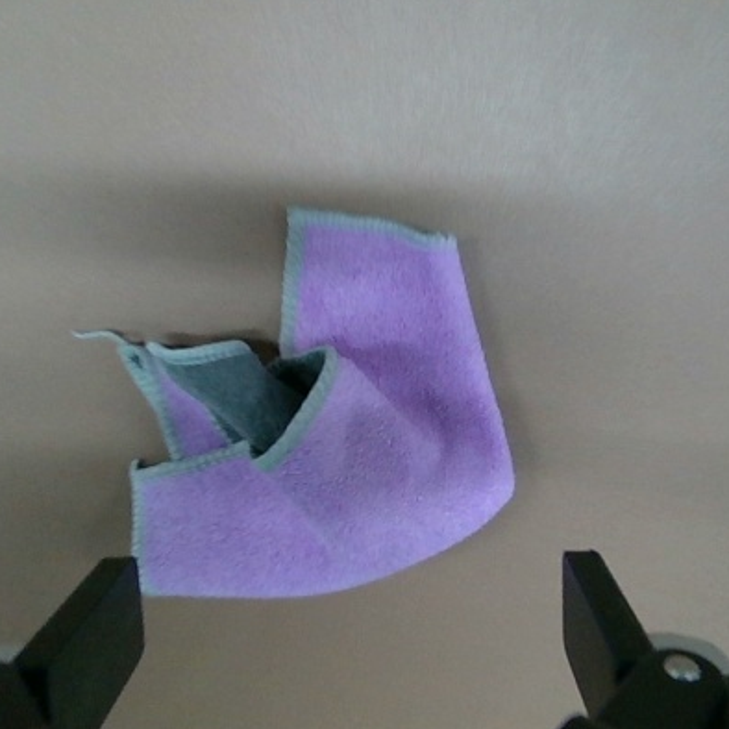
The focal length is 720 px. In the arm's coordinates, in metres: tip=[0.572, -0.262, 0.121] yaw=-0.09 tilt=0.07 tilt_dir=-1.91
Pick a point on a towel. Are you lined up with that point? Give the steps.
Towel: at (333, 465)
Going straight down, the gripper lands at: (376, 407)
Offset right in the image ≈ -0.015 m
Offset up in the image ≈ -0.019 m
Image right, in the arm's axes = (cos(yaw), sin(yaw)) = (cos(-0.09), sin(-0.09)) = (0.996, -0.090)
Image up, in the arm's axes = (-sin(yaw), cos(yaw)) = (0.090, 0.996)
Move = offset right × image right + offset up × image up = -0.015 × (0.996, -0.090) + (-0.019) × (0.090, 0.996) = (-0.017, -0.018) m
Target = tip + move = (0.572, -0.262) + (-0.017, -0.018) = (0.555, -0.280) m
Length of the move = √((-0.017)² + (-0.018)²) = 0.025 m
Lined up (within 0.02 m)? 0.025 ≥ 0.02, so no
